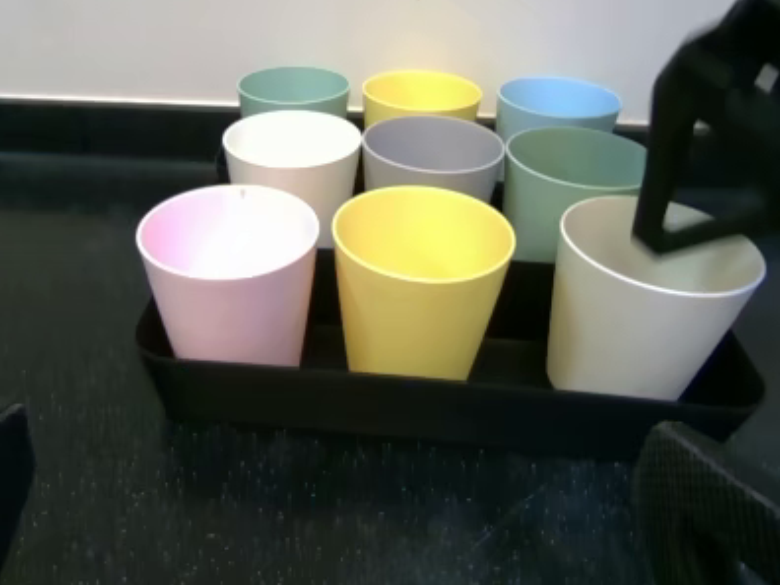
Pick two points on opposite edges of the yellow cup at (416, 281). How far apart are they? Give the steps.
Actual span ≈ 7.2 cm
Edge pixels: (338, 274), (501, 289)
Span in pixels = √((501 - 338)² + (289 - 274)²) = 164 px
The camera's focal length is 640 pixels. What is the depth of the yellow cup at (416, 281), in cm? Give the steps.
Distance = focal length × actual span / span in pixels = 640 × 7.2 / 164 = 28.1 cm
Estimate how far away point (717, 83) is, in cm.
20.4
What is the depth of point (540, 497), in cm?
28.0
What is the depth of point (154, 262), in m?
0.273
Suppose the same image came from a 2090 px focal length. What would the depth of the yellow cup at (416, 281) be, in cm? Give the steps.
Distance = focal length × actual span / span in pixels = 2090 × 7.2 / 164 = 91.8 cm
